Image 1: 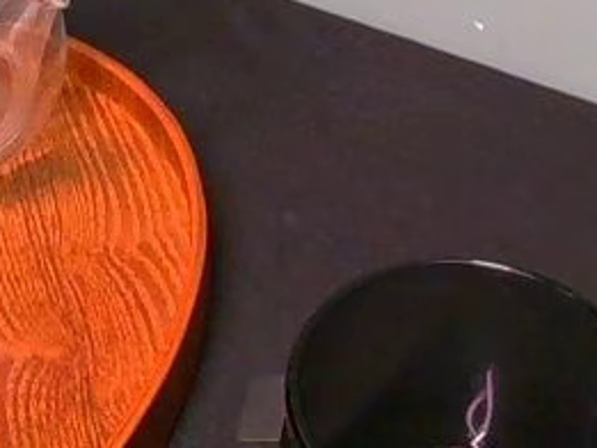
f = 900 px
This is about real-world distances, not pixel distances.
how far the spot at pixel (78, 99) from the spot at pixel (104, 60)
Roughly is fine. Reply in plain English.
That's roughly 18 mm.
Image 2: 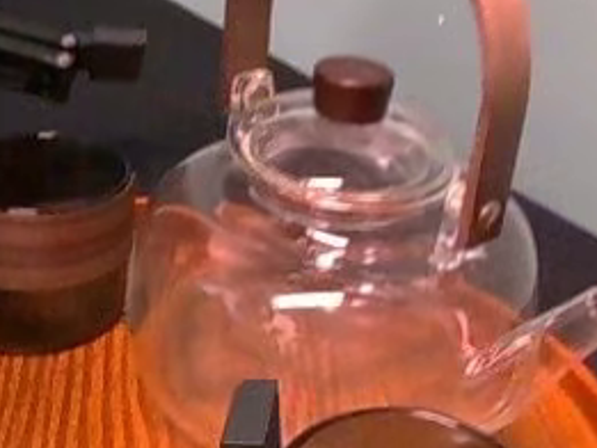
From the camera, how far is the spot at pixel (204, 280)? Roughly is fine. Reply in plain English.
It's roughly 293 mm from the lens.
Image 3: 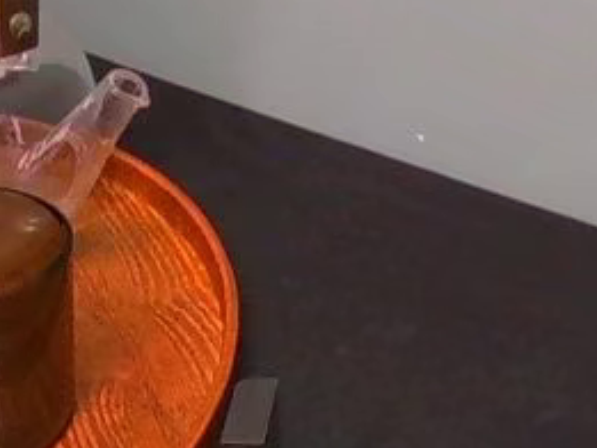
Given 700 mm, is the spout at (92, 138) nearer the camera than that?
yes
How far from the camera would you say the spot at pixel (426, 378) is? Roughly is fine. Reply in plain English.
Maybe 323 mm.
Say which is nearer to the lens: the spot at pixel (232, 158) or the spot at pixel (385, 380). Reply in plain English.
Going with the spot at pixel (385, 380).
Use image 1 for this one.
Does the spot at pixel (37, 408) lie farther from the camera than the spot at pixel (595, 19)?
no
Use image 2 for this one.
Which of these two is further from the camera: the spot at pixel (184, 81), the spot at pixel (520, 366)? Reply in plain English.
The spot at pixel (184, 81) is more distant.
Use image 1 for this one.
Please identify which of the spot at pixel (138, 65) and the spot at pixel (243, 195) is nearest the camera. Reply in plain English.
The spot at pixel (243, 195), it seems.
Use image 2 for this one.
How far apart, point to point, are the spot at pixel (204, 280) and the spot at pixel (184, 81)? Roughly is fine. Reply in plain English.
Just about 360 mm.
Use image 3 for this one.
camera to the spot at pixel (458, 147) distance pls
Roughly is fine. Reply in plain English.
Its depth is about 467 mm.
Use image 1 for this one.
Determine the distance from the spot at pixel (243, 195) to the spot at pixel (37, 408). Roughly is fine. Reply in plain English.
About 102 mm apart.
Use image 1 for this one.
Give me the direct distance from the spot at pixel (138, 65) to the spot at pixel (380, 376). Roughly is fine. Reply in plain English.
That's roughly 232 mm.
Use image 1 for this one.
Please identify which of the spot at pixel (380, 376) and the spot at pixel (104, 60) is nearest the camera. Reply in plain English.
Closer: the spot at pixel (380, 376)
